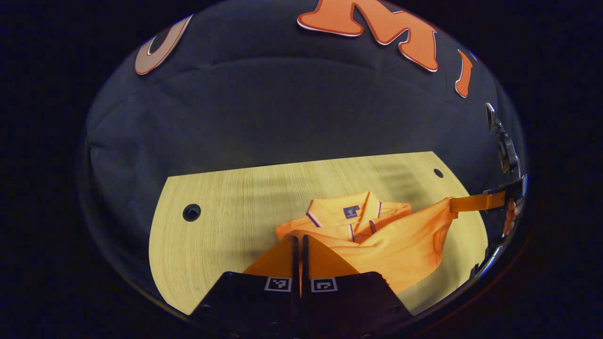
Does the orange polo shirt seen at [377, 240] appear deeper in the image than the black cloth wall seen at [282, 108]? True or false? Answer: False.
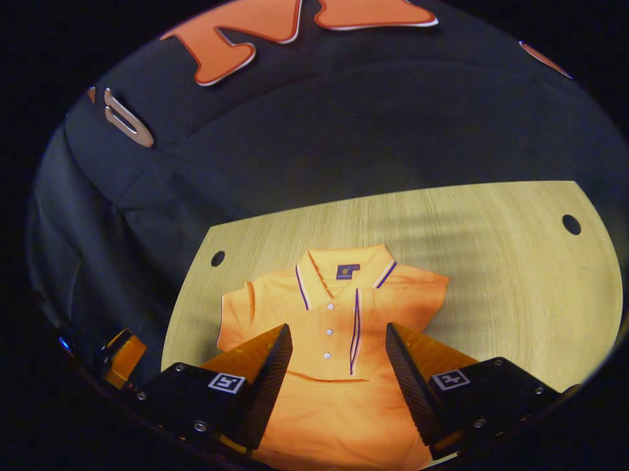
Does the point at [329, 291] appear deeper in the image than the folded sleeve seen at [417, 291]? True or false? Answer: True.
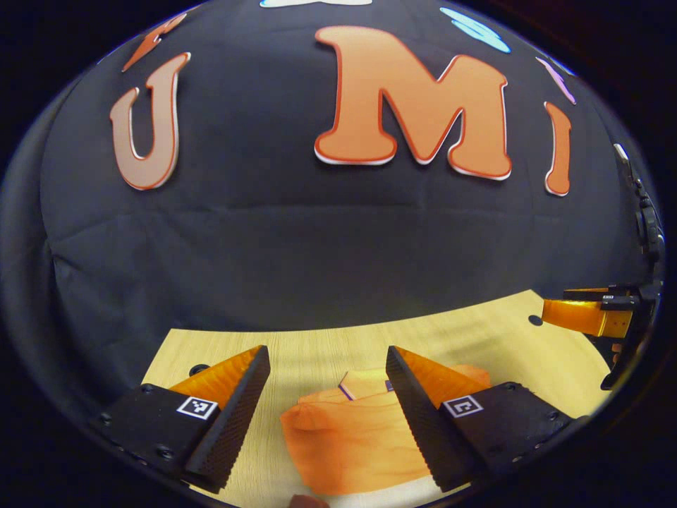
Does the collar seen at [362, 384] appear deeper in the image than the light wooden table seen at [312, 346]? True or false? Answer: False.
